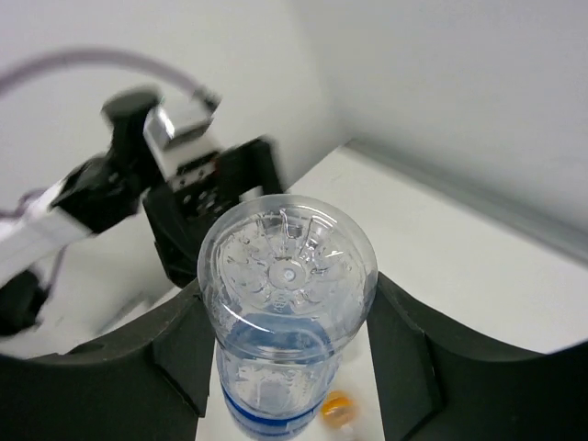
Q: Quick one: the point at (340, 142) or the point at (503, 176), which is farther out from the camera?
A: point at (340, 142)
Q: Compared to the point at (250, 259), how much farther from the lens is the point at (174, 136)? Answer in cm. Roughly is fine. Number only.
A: 15
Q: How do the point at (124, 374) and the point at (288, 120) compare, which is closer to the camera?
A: point at (124, 374)
